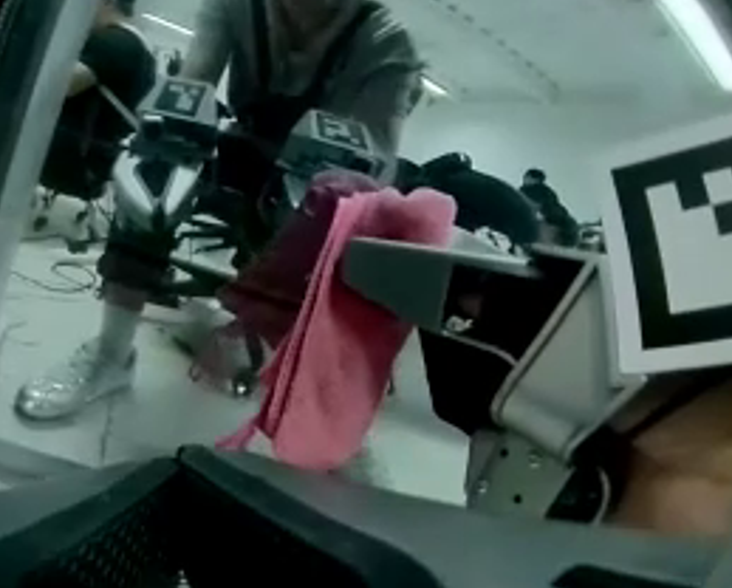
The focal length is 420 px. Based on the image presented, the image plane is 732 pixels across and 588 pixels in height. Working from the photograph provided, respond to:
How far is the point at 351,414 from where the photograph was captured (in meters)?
0.22

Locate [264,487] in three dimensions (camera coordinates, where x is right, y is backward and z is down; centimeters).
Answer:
(-1.9, -8.6, 4.1)

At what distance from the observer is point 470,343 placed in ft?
0.59

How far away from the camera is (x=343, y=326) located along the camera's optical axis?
0.22m

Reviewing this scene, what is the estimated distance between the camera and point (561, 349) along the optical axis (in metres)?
0.14

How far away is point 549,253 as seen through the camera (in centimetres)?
15.5

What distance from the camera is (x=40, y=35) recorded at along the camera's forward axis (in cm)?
19.5

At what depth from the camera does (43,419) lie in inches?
19.69

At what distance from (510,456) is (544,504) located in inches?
0.80

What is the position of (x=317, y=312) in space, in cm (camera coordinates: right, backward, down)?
(-2.3, -21.6, 0.9)

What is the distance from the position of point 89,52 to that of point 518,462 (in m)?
1.40

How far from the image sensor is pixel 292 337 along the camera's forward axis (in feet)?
0.70

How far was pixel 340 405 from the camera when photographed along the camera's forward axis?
22.0 cm

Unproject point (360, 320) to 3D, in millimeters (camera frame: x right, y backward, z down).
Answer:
(-3, -225, 14)

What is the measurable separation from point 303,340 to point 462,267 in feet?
0.28
